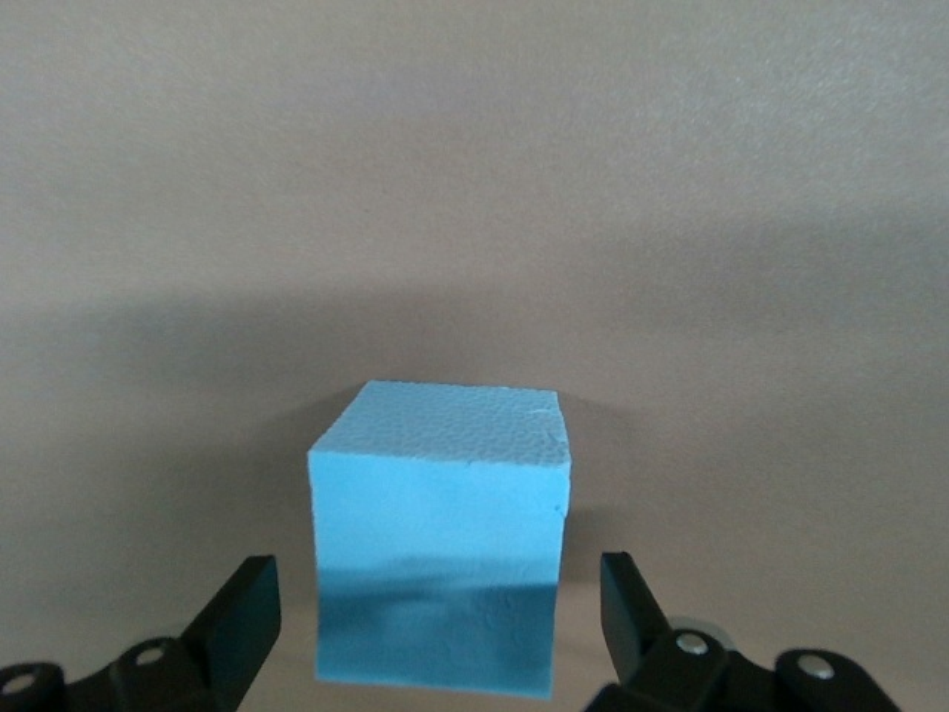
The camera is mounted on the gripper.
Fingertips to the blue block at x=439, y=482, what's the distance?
4.6 centimeters.
